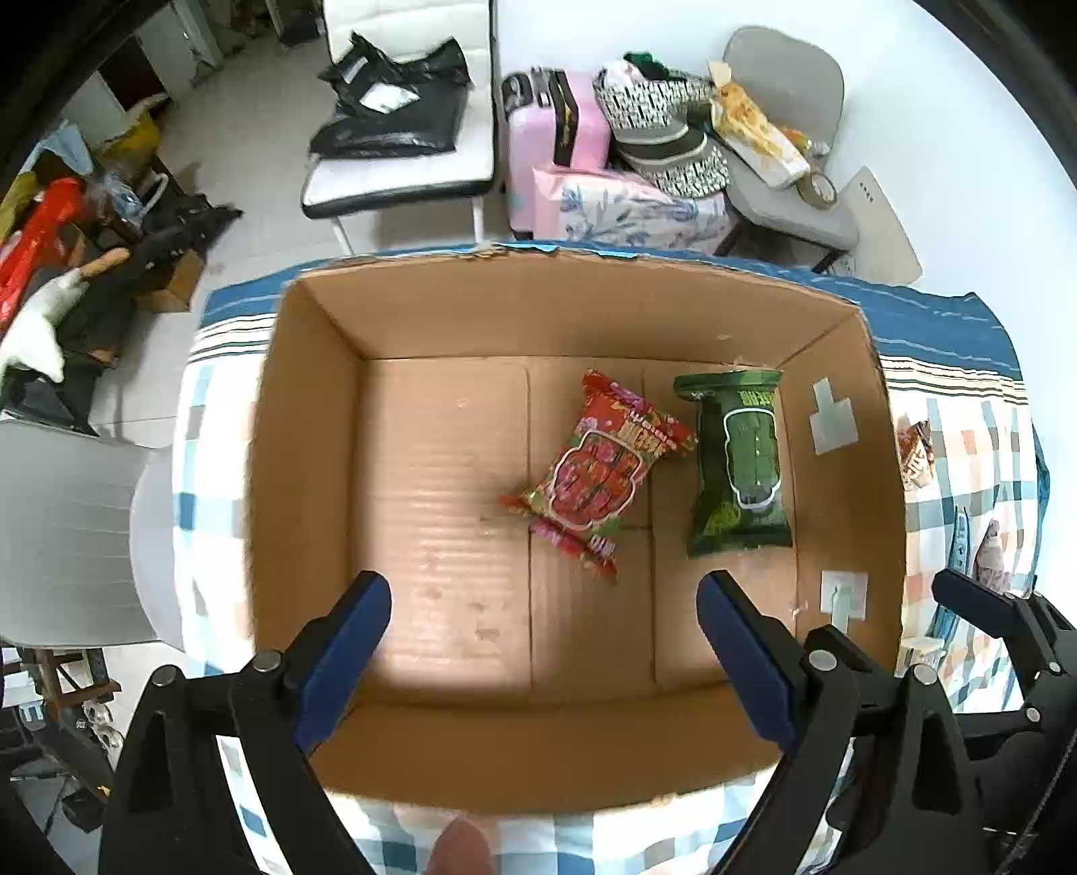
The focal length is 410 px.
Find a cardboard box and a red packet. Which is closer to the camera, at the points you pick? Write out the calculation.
Cardboard box: at (421, 384), depth ≈ 26.8 cm
Red packet: at (577, 505), depth ≈ 23.8 cm
Compare the depths: 23.8 < 26.8
Closer: red packet
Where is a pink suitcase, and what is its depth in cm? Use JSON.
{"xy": [555, 120], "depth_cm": 66.0}
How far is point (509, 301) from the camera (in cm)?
21.1
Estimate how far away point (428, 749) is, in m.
0.176
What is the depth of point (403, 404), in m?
0.265
